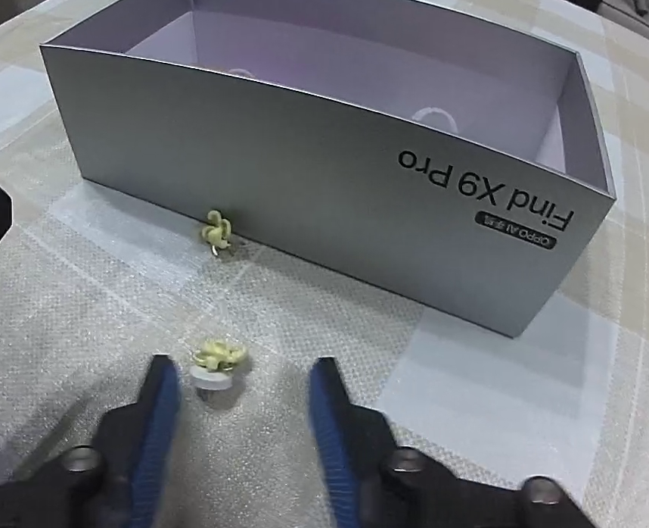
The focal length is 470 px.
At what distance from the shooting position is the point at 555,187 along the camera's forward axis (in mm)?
102

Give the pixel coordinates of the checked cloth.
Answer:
(609,404)

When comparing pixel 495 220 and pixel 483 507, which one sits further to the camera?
pixel 495 220

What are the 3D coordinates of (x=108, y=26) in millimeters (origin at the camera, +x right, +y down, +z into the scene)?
(-82, -95, 153)

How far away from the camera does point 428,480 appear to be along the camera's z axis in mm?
77

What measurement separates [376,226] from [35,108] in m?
0.196

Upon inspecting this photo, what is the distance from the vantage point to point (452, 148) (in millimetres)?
106

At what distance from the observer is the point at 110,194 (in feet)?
0.556

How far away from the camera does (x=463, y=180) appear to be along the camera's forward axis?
11.1cm

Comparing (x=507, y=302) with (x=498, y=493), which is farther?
(x=507, y=302)

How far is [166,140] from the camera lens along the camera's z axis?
13.9 cm

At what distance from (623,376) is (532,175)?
0.094m

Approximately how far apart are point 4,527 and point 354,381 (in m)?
0.099

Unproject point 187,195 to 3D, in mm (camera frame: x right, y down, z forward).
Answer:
(-48, -24, 156)

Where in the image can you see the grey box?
[309,170]

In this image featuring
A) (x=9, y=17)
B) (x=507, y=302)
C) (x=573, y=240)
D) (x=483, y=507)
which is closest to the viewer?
(x=483, y=507)

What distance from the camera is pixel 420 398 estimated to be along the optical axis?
131 millimetres

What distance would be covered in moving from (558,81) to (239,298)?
153 millimetres

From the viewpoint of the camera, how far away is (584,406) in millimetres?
133
